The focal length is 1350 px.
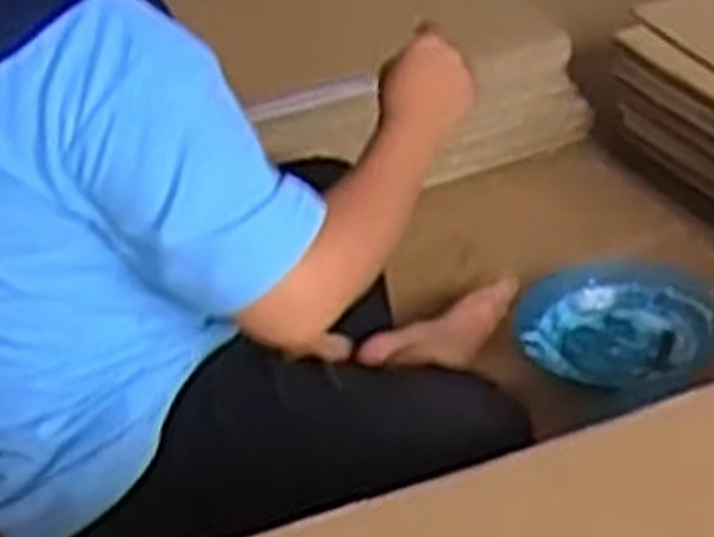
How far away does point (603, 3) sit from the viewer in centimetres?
211.9

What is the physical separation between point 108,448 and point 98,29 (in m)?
0.326

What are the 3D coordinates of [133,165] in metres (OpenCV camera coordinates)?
(-0.154, -0.071, 0.952)

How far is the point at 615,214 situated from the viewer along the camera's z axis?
61.60 inches

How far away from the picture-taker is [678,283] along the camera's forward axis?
1.387 m

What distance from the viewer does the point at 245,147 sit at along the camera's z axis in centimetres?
100.5

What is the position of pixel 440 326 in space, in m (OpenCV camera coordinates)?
(0.083, 0.057, 1.332)

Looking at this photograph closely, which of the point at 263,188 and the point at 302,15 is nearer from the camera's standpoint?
the point at 263,188

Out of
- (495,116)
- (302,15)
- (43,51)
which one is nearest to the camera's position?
(43,51)

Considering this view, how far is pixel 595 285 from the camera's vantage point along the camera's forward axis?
140.0cm

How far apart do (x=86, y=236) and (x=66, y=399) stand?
0.444 feet

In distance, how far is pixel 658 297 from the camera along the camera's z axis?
4.522 feet

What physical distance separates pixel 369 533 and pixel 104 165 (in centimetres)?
33.7

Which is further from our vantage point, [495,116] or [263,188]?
[495,116]

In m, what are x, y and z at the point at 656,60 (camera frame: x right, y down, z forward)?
(0.333, -0.232, 1.490)

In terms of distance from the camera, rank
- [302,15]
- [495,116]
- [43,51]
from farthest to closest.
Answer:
[302,15]
[495,116]
[43,51]

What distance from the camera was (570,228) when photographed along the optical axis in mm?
1554

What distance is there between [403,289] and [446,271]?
6.6 centimetres

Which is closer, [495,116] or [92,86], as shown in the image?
[92,86]

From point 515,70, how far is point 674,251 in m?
0.354

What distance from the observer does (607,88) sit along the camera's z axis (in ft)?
5.236

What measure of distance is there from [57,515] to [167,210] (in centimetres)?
28.1

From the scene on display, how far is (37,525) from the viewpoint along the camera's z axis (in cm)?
109.5
